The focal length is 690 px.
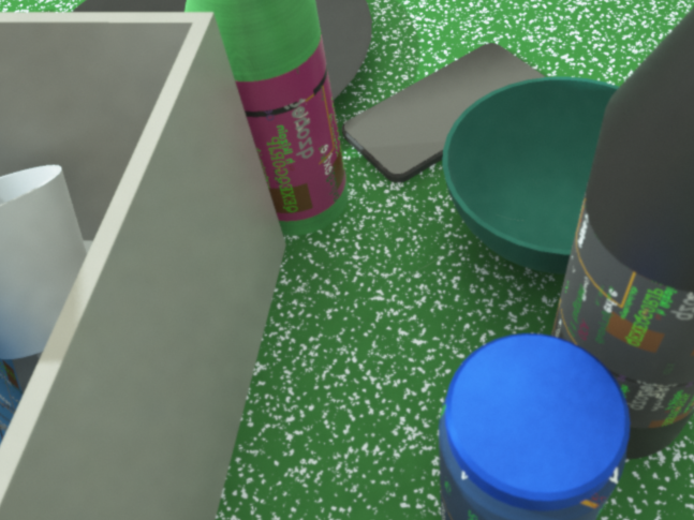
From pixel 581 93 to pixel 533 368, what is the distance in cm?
25.1

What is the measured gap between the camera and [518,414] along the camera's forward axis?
236mm

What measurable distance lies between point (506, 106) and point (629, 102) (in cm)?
23.4

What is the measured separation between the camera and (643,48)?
52.7 cm

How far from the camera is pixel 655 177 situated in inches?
8.00

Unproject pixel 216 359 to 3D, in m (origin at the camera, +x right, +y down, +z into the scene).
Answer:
(-0.064, 0.049, 0.341)

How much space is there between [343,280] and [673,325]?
222mm

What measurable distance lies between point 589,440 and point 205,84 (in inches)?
8.53

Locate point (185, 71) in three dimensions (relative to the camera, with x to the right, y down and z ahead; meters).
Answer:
(-0.067, -0.079, 0.295)

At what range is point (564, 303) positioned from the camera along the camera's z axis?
297 millimetres

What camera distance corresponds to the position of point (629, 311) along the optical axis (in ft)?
0.82

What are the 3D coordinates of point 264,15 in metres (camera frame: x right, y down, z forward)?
(-0.039, -0.116, 0.336)

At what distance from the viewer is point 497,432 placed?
0.763 ft

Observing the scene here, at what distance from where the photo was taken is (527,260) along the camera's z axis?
1.218 feet

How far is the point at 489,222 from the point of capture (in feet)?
1.42

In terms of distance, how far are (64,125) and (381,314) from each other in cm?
20.4

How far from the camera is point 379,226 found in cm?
45.3
